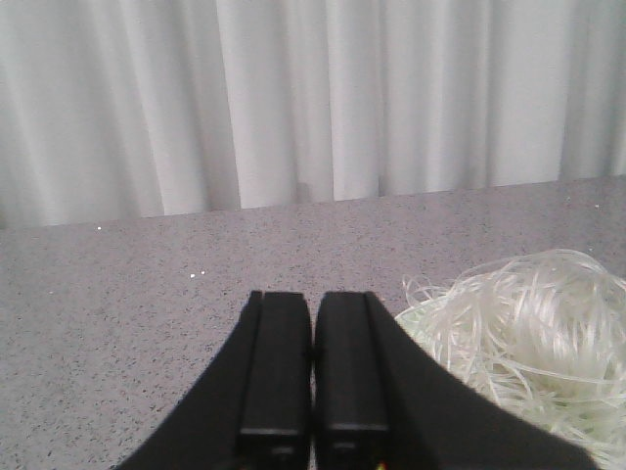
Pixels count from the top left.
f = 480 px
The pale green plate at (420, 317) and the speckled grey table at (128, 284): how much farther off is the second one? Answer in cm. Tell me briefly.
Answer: It's 12.4 cm deeper.
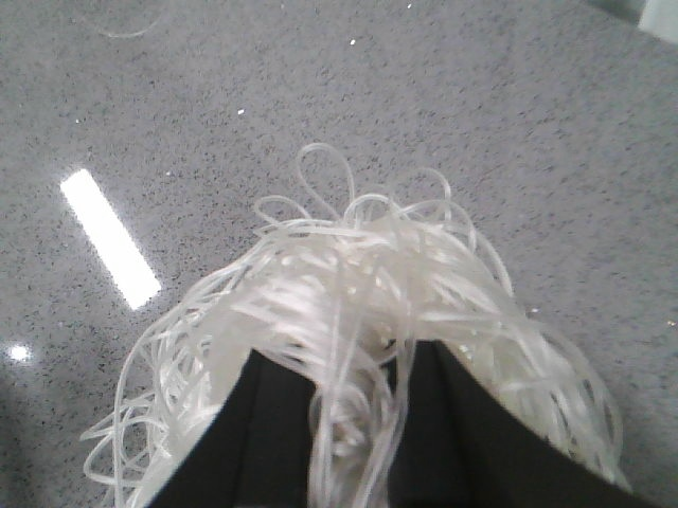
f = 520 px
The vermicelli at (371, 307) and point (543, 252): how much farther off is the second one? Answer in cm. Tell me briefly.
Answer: It's 23.7 cm deeper.
